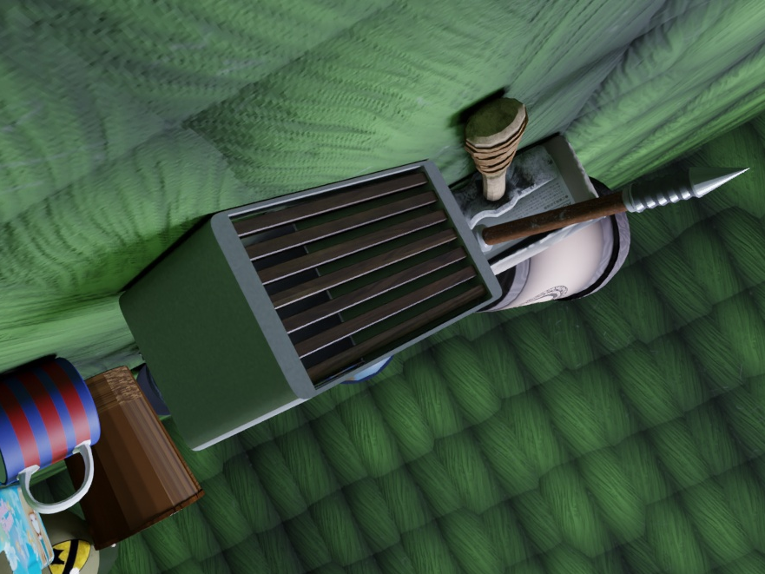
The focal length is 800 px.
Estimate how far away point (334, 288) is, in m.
0.492
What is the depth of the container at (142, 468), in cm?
88.9
